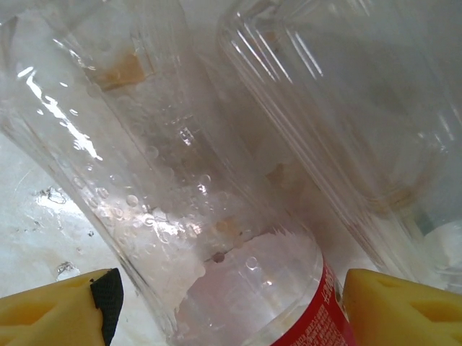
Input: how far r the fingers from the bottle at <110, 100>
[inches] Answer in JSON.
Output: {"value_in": 3.4}
